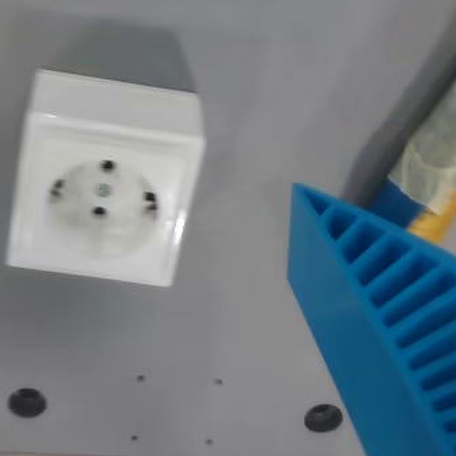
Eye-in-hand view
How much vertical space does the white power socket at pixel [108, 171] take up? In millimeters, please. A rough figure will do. 50 mm
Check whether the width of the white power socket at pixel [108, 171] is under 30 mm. no
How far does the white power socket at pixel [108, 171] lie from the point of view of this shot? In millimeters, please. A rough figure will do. 299 mm
